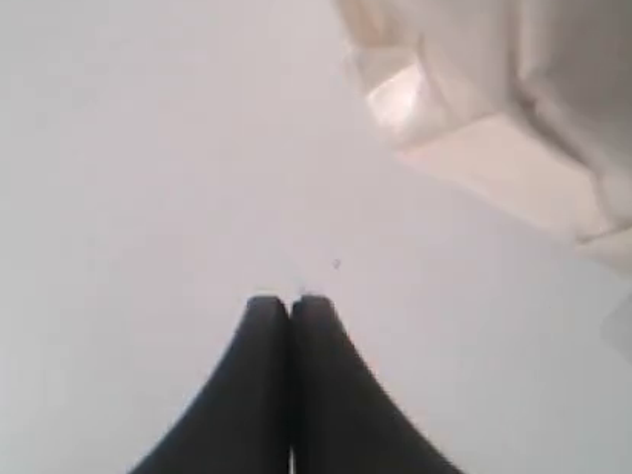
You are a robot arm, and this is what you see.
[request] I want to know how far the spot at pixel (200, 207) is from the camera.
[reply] 13.9 inches
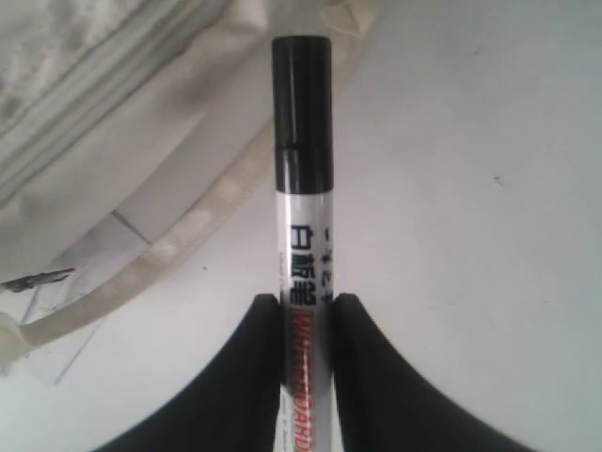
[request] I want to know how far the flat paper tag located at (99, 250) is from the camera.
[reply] 11.0 inches
